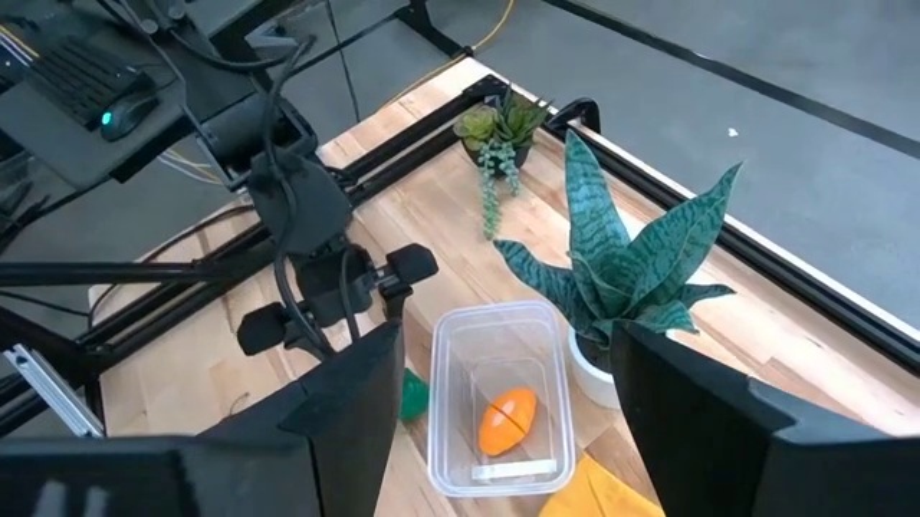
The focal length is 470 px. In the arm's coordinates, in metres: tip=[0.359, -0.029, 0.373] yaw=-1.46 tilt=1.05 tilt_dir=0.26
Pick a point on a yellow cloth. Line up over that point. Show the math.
Yellow cloth: pixel (595, 496)
Where the gripper would land: below the picture
Gap right in the picture ≈ 0.007 m
Gap up in the picture ≈ 0.035 m
Picture right, in the arm's axes = (cos(yaw), sin(yaw)) = (cos(-1.46), sin(-1.46)) = (0.111, -0.994)
Picture up, in the arm's axes = (-sin(yaw), cos(yaw)) = (0.994, 0.111)
Move = gap right * picture right + gap up * picture up = 0.007 * (0.111, -0.994) + 0.035 * (0.994, 0.111) = (0.036, -0.003) m
New position = tip + move = (0.359, -0.029) + (0.036, -0.003) = (0.395, -0.032) m
Length of the move = sqrt(0.036^2 + (-0.003)^2) = 0.036 m
Lined up already (within 0.02 m)? 0.036 >= 0.02, so no
